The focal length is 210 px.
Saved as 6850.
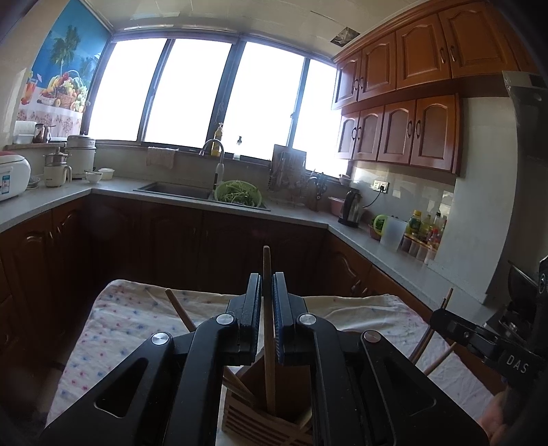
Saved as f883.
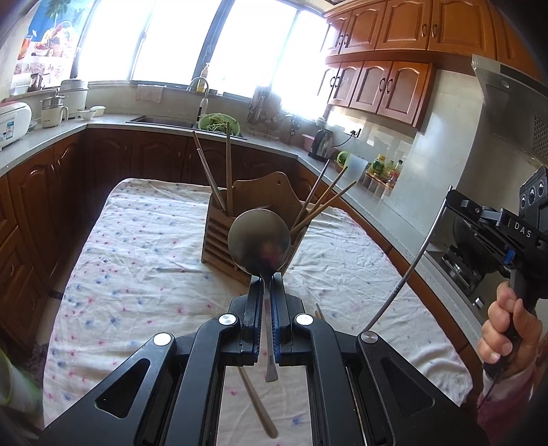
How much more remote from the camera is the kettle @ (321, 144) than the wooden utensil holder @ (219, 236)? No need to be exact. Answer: 1.1 m
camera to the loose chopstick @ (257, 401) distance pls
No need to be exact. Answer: 0.2 m
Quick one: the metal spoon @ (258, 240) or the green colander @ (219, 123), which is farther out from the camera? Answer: the green colander
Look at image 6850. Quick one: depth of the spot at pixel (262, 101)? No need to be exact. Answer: 1.6 m
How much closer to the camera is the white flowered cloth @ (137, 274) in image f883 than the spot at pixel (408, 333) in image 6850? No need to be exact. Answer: 0.1 m
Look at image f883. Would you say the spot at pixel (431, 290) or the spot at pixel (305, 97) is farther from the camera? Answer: the spot at pixel (305, 97)
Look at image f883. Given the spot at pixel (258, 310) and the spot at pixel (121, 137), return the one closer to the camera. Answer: the spot at pixel (258, 310)
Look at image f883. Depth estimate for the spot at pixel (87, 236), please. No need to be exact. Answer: 1.1 m
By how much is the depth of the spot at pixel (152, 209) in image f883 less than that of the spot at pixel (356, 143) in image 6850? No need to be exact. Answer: 1.0 m
